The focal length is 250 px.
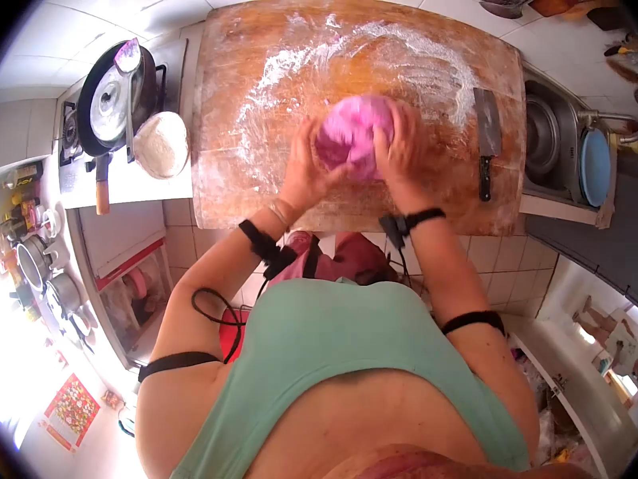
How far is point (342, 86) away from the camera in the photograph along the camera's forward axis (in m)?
0.445

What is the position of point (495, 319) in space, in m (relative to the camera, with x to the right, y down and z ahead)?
(0.245, 0.111, 0.263)

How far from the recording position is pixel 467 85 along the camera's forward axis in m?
0.421

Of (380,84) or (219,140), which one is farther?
(219,140)

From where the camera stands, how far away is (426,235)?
398 millimetres

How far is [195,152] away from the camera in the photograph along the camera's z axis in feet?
1.614

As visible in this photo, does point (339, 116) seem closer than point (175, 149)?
Yes

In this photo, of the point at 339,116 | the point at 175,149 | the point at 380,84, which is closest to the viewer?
the point at 339,116

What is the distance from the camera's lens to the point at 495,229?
0.545 meters

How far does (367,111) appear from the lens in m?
0.368

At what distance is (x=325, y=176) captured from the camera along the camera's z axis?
40.1 cm

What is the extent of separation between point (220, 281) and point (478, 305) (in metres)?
0.384

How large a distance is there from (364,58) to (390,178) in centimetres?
28.3

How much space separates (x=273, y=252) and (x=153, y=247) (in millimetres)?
1380

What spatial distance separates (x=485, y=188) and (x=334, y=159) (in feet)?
1.249

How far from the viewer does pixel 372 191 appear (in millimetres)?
522

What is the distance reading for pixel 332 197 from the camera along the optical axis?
1.718 feet

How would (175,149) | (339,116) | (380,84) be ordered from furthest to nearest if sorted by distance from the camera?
(175,149) → (380,84) → (339,116)

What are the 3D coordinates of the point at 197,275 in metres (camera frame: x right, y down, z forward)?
(-0.180, 0.052, 0.328)

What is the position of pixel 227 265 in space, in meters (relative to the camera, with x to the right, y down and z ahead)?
(-0.138, 0.039, 0.348)

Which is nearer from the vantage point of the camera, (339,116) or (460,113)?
(339,116)

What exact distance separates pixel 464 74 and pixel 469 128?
0.142 meters

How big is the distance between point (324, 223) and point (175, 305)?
1.179ft
